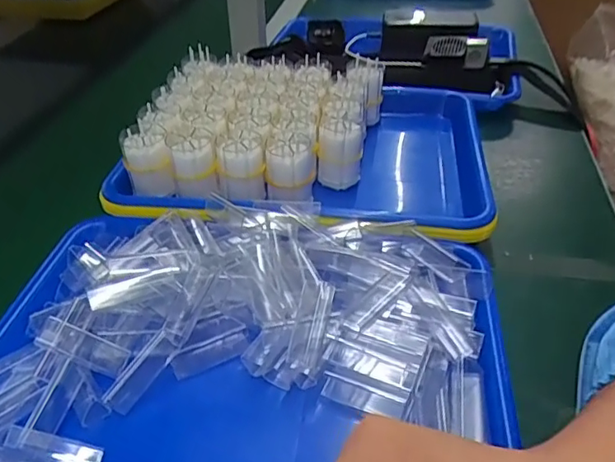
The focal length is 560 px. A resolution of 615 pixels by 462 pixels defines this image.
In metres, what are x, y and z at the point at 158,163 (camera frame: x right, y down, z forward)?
(-0.124, -0.056, 0.467)

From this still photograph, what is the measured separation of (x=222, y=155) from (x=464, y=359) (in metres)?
0.245

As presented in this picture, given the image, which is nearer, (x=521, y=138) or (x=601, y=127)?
(x=521, y=138)

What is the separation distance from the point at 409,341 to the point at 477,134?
331 mm

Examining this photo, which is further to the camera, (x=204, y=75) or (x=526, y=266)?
(x=204, y=75)

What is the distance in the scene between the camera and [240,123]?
0.490 m

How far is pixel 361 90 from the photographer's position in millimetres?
556

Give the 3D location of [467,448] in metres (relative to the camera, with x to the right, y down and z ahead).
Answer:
(0.060, 0.082, 0.211)

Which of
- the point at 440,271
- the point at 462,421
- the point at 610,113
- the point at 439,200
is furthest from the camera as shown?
the point at 610,113

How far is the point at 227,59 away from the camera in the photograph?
60.7 centimetres

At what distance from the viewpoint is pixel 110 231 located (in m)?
0.459

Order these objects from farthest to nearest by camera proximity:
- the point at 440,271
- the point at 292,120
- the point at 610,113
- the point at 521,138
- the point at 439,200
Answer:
1. the point at 610,113
2. the point at 521,138
3. the point at 439,200
4. the point at 292,120
5. the point at 440,271

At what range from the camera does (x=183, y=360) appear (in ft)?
1.212

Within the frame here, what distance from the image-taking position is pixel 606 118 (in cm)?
169.3

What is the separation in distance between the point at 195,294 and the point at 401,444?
0.213m

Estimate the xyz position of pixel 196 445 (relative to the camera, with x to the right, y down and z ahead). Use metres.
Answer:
(-0.067, 0.131, 0.341)

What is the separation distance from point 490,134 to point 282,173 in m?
0.283

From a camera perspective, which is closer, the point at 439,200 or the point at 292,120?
the point at 292,120

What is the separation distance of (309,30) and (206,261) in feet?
1.978

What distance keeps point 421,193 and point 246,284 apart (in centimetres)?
24.1

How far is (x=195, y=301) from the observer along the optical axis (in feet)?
1.247

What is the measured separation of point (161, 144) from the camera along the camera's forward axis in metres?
0.464

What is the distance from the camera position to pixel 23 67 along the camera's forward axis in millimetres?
1039
